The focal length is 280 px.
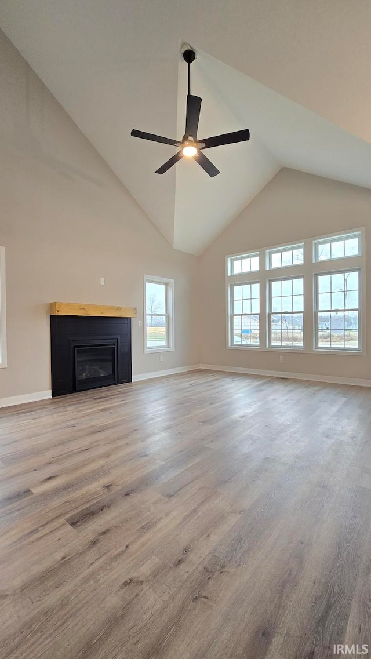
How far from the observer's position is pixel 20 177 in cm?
431

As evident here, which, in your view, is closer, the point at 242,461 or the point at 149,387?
the point at 242,461

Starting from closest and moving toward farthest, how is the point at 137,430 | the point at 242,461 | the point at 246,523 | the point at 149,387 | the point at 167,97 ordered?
the point at 246,523
the point at 242,461
the point at 137,430
the point at 167,97
the point at 149,387

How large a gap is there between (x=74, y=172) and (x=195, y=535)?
5592 millimetres

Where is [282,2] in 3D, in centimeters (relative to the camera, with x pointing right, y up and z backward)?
(90, 304, -260)

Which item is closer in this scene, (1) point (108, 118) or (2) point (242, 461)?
(2) point (242, 461)

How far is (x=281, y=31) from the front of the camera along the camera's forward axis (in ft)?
9.13

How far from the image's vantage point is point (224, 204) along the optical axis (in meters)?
6.36

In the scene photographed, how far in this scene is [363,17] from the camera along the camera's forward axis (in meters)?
2.50

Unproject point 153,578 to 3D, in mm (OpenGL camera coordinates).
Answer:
(-137, -1079, -1213)

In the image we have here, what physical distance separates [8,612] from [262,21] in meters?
4.70

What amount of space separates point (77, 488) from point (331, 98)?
15.0ft

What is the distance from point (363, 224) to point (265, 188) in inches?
91.6

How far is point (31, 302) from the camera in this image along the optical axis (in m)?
4.43

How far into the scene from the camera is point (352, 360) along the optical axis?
5352mm

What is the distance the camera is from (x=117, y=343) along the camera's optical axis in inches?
220

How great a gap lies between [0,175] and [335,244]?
596cm

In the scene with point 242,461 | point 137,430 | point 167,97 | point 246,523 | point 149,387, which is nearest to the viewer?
point 246,523

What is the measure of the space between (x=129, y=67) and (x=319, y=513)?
5373 mm

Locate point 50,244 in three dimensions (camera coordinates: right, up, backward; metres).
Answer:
(-2.26, 1.43, -4.68)

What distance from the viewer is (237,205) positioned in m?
6.59

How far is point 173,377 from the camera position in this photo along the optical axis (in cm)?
628

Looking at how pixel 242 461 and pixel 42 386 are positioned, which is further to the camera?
pixel 42 386
